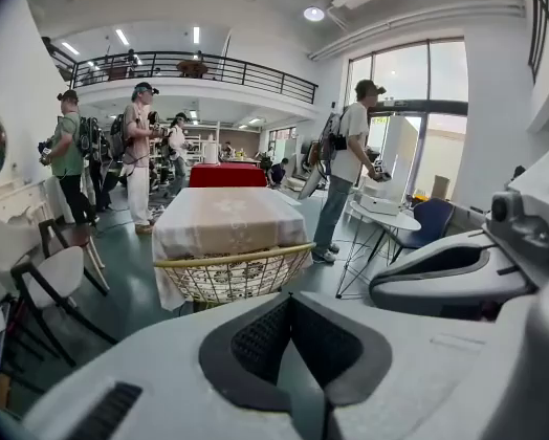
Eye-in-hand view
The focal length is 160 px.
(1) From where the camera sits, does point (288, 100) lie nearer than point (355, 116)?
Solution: nope
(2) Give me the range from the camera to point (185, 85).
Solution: 2.90 m
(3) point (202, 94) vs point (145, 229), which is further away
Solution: point (202, 94)
